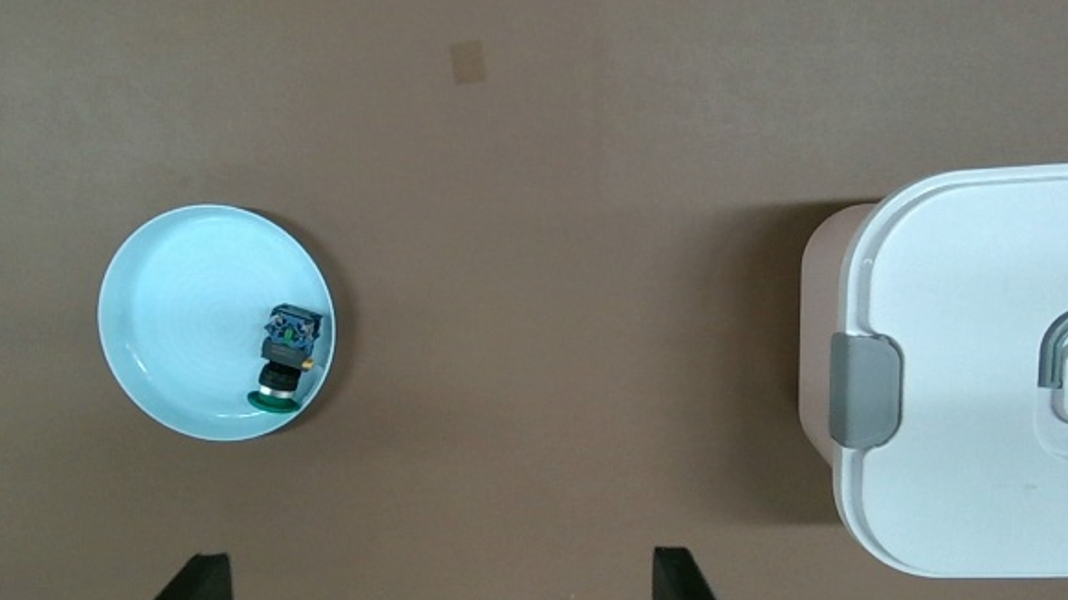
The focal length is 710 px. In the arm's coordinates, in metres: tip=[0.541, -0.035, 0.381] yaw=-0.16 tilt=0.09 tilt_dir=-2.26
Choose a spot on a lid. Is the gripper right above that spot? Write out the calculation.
Lid: at (953, 461)
Where the gripper would land: (502, 289)
Offset right in the picture: about 0.257 m
Offset up in the picture: about -0.076 m
Picture right, in the arm's axes = (cos(yaw), sin(yaw)) = (cos(-0.16), sin(-0.16)) = (0.987, -0.159)
Picture up, in the arm's axes = (-sin(yaw), cos(yaw)) = (0.159, 0.987)
Move = offset right * picture right + offset up * picture up = 0.257 * (0.987, -0.159) + (-0.076) * (0.159, 0.987) = (0.242, -0.116) m
New position = tip + move = (0.541, -0.035) + (0.242, -0.116) = (0.783, -0.151) m
Distance to move = sqrt(0.242^2 + (-0.116)^2) = 0.268 m
Lined up (within 0.02 m)? 0.268 >= 0.02, so no
